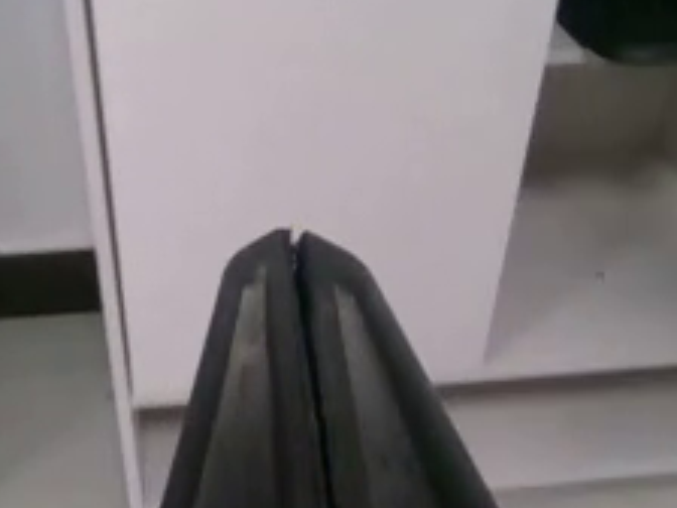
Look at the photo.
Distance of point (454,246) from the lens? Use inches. 28.0 in.
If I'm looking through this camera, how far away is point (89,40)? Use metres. Depth: 0.577 m.
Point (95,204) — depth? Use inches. The camera is 25.6 in from point (95,204).
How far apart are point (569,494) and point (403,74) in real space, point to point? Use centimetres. Roughly 44.3 cm.
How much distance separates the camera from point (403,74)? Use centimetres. About 62.9 cm.
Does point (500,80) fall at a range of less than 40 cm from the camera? no
